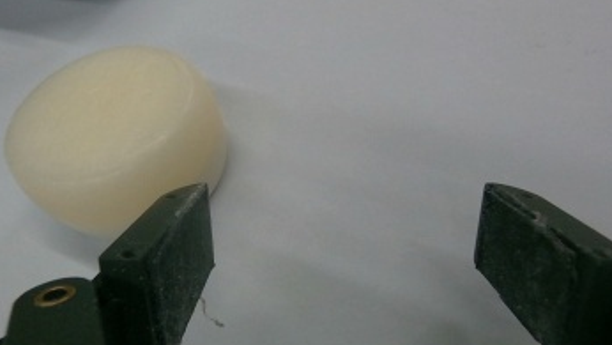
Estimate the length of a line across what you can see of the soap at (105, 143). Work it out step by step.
Physical size ≈ 6.2 cm
Edge pixels: (18, 183), (213, 94)
Size in pixels = √((213 - 18)² + (183 - 94)²) = 214 px
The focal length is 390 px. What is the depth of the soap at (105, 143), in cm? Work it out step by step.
Distance = focal length · physical size / size in pixels = 390 · 6.2 / 214 = 11.3 cm
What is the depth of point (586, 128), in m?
0.133
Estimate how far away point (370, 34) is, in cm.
17.3
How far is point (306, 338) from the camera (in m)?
0.107
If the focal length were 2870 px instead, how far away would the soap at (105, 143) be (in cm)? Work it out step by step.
Distance = focal length · physical size / size in pixels = 2870 · 6.2 / 214 = 83.1 cm
